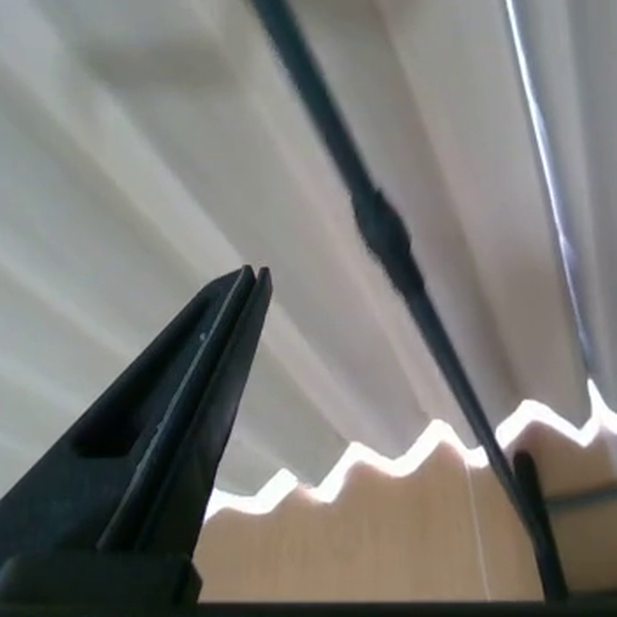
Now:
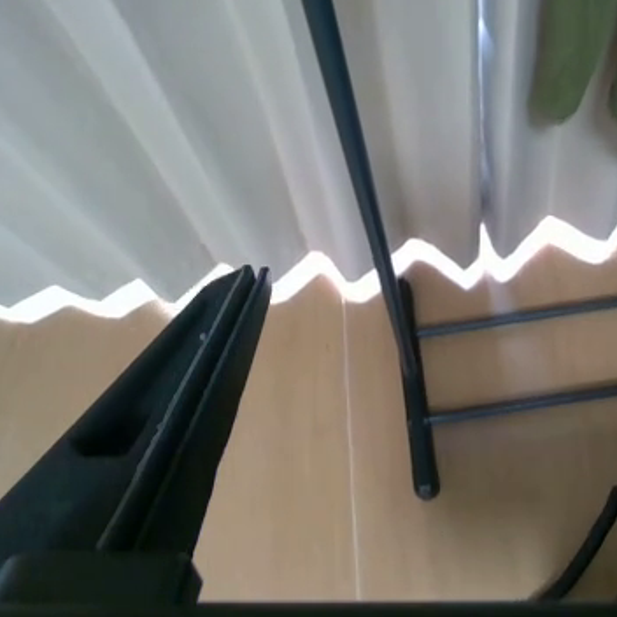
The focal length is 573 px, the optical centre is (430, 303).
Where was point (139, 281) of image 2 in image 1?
[283, 470]
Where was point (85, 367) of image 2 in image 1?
[243, 558]
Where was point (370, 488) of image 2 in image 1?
out of view
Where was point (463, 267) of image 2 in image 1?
[578, 426]
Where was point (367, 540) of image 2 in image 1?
out of view
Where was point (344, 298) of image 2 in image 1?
[468, 469]
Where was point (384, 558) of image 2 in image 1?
out of view
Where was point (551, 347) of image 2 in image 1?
out of view
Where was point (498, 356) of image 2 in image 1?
out of view
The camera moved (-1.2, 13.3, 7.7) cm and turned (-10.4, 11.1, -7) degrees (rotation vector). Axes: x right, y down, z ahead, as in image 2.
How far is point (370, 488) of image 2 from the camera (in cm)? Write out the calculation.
Match in image 1: out of view, so can't triangulate
Depth by eye ≈ 92.8 cm
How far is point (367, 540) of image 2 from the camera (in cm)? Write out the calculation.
Match in image 1: out of view, so can't triangulate
Depth by eye ≈ 88.8 cm
